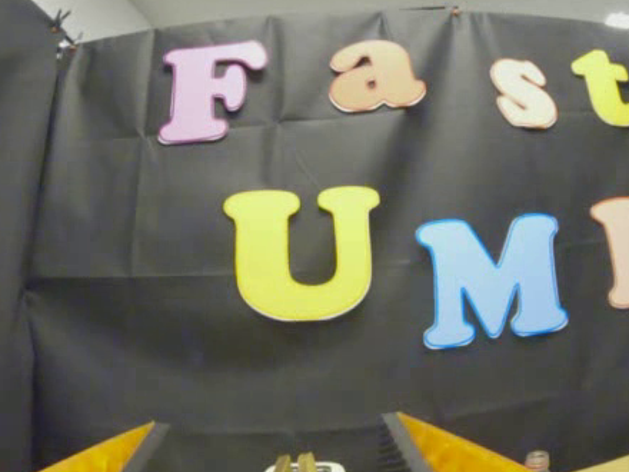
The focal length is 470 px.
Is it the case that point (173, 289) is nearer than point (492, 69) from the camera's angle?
Yes

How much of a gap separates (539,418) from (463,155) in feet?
2.385

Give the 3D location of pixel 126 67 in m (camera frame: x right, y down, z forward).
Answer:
(-0.542, -0.558, 1.165)

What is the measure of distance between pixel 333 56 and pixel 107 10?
7.022 feet

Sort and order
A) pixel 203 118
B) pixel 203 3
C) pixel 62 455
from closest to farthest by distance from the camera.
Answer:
pixel 62 455
pixel 203 118
pixel 203 3

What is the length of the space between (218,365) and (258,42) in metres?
0.975

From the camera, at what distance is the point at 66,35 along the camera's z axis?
1.200 meters

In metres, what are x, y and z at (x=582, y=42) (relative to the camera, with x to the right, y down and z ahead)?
(0.868, -0.681, 1.142)

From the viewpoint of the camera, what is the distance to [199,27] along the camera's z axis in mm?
1208

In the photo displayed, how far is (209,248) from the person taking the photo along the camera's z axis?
0.994 meters

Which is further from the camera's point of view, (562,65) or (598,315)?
(562,65)

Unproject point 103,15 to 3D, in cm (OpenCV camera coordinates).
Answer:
(-130.8, -159.0, 234.0)

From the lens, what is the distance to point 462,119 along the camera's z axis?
1.076 m

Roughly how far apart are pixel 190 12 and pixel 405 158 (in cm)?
264.7

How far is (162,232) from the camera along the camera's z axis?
1.006 metres

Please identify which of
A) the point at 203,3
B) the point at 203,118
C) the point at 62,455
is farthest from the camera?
the point at 203,3

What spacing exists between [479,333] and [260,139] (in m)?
0.725

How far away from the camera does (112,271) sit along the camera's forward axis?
3.208 feet

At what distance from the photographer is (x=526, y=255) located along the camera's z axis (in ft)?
3.199

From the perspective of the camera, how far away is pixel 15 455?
31.57 inches

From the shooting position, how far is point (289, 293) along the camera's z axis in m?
0.961

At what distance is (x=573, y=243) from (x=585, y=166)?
0.799ft

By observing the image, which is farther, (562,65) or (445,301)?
(562,65)
